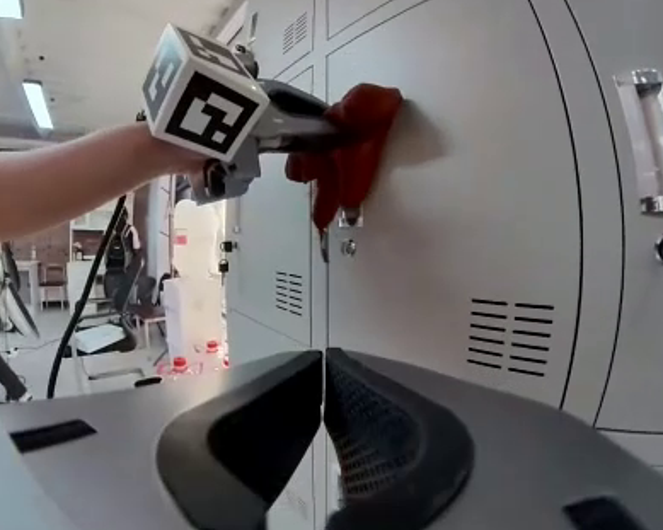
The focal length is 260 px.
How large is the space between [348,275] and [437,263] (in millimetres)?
109

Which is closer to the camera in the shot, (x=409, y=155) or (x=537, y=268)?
(x=537, y=268)

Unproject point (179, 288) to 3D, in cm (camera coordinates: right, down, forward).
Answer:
(-84.9, 15.5, 134.3)

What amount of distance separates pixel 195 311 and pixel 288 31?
143.8 cm

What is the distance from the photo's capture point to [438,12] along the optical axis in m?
0.181

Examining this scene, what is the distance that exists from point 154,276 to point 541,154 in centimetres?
377.5

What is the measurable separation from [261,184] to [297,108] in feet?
0.649

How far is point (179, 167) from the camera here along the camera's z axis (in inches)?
8.21

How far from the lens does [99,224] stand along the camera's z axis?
3.068 metres

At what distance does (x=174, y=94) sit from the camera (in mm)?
126

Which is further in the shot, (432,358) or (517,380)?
(432,358)

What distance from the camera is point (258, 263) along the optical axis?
449mm

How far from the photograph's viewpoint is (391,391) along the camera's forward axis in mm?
81

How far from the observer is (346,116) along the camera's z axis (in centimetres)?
23.3

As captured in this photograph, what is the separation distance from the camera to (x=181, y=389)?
7.4cm

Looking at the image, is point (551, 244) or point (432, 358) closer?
point (551, 244)

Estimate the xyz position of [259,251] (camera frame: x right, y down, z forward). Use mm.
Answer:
(-125, -22, 442)

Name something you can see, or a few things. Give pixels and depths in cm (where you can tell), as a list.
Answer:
- door (495, 176): 18.4 cm
- clear handle (648, 145)
